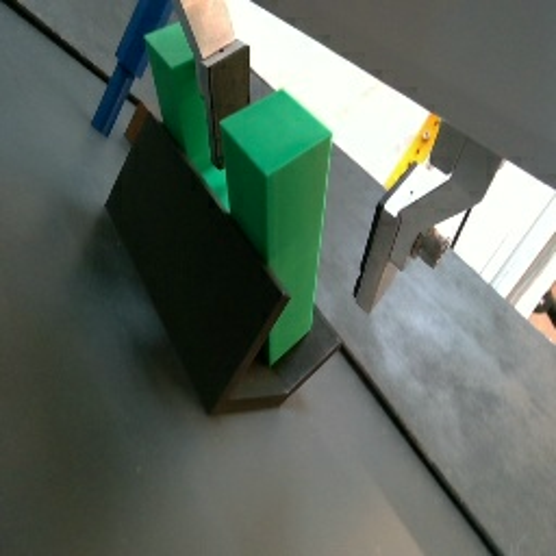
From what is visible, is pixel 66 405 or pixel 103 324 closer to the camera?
pixel 66 405

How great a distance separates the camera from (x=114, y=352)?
123 mm

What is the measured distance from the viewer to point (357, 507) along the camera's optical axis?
0.170m

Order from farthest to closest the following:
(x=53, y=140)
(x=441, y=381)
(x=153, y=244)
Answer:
(x=441, y=381), (x=53, y=140), (x=153, y=244)

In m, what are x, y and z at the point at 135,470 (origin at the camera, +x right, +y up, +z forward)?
(-0.039, -0.041, 0.097)

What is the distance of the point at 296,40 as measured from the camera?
2.014 feet

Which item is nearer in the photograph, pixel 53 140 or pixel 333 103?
pixel 53 140

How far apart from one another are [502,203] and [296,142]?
49.2cm

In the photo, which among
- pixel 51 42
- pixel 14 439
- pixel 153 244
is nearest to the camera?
pixel 14 439

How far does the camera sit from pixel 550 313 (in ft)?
2.029

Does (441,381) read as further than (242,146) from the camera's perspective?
Yes

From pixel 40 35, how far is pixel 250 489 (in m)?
0.408

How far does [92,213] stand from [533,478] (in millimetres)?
376

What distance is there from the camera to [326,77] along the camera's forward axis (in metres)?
0.605

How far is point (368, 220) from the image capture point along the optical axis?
1.471 feet

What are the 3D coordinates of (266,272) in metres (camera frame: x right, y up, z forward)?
(-0.002, 0.002, 0.131)

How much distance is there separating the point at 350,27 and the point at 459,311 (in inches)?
14.64

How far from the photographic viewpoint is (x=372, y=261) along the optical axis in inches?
4.32

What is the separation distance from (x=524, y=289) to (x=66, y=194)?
1.642 ft

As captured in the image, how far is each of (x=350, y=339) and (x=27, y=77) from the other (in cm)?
32.3

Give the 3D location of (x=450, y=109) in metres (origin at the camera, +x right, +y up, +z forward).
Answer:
(0.033, 0.024, 0.063)

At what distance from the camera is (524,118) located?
0.056m

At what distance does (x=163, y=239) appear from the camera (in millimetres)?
165
